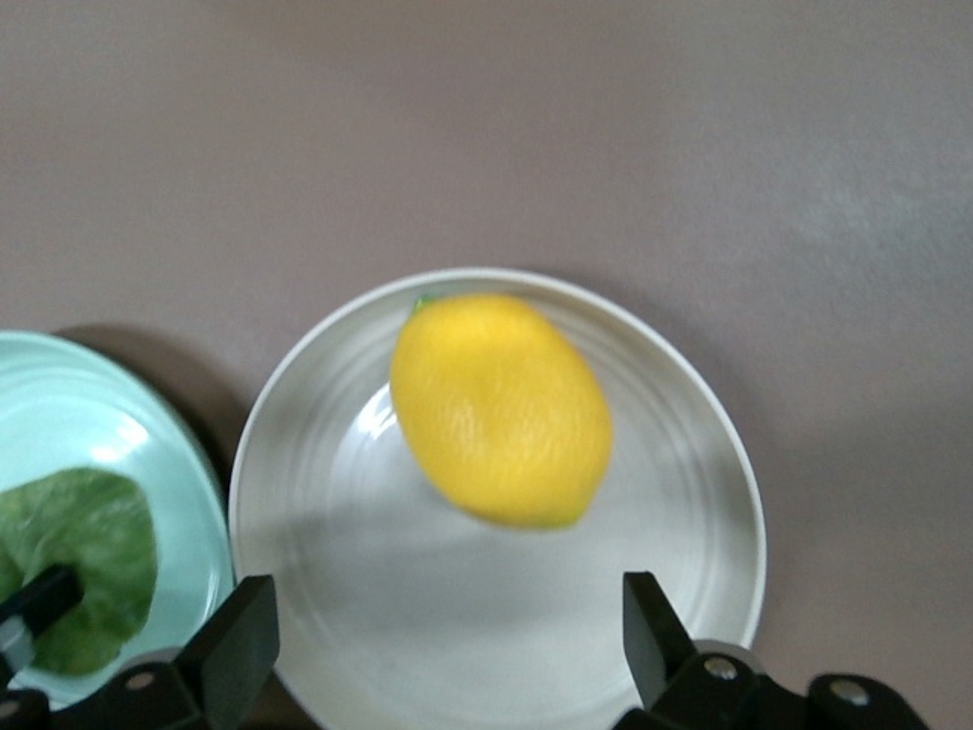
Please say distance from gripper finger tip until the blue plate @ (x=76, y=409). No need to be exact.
20cm
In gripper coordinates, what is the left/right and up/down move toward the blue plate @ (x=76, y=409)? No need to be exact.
Left: 17cm, up: 3cm
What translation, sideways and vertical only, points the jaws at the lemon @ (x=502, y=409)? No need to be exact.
Right: 1cm, up: 5cm
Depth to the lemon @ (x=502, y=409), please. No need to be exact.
17cm
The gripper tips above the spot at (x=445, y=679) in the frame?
Yes
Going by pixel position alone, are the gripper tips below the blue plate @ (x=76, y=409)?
Yes
